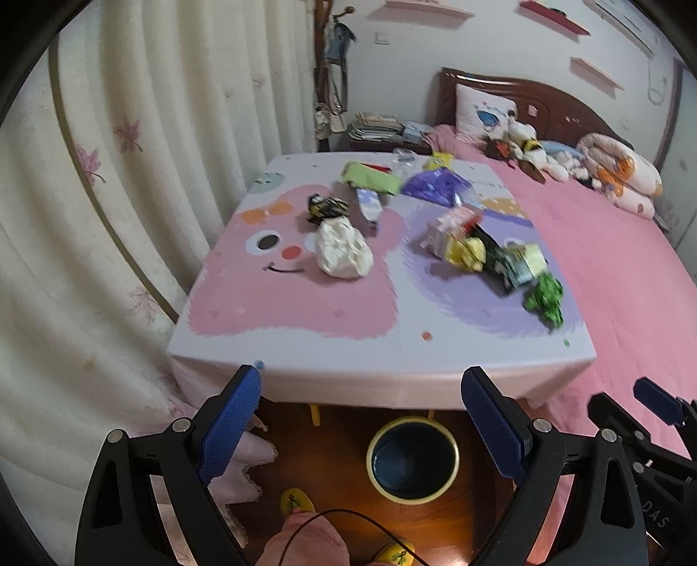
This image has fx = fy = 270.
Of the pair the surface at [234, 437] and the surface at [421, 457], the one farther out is the surface at [421, 457].
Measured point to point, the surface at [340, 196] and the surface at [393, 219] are 13.6 cm apart.
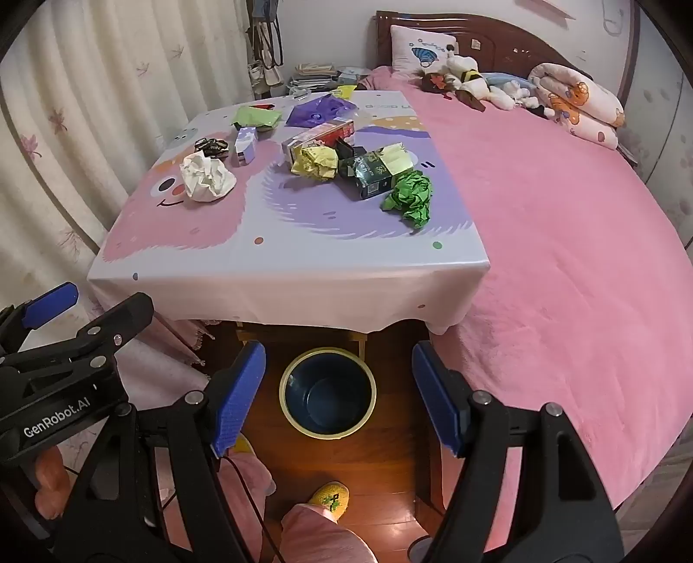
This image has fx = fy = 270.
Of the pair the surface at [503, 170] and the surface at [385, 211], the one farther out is the surface at [503, 170].
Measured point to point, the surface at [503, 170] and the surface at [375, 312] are 64.4 cm apart.
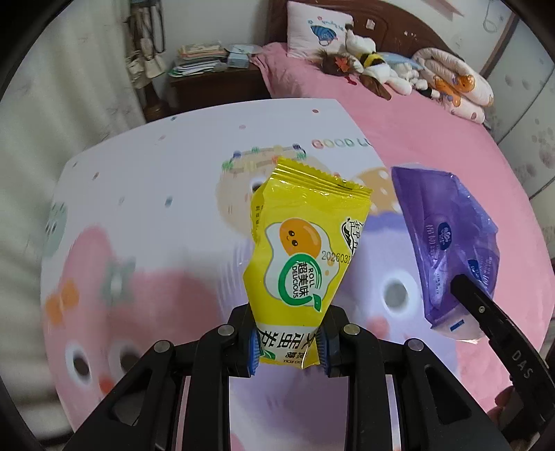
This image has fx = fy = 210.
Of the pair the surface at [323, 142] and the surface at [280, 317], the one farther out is the surface at [323, 142].
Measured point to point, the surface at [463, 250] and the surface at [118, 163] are 49.5 cm apart.
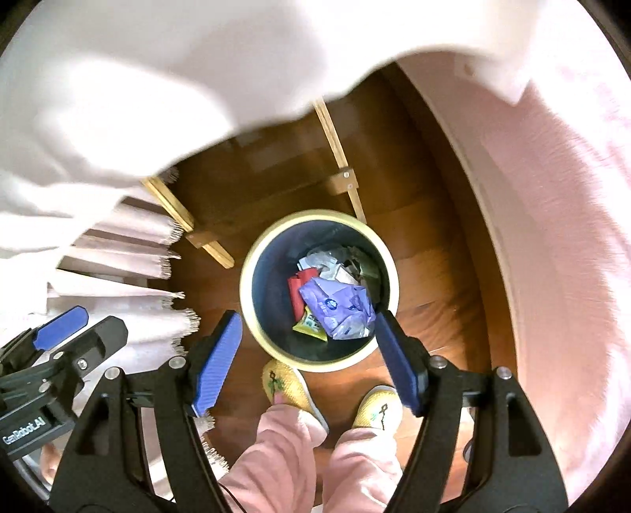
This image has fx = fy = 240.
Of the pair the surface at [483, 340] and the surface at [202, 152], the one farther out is the surface at [202, 152].
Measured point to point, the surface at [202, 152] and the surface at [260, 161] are 25.8 cm apart.
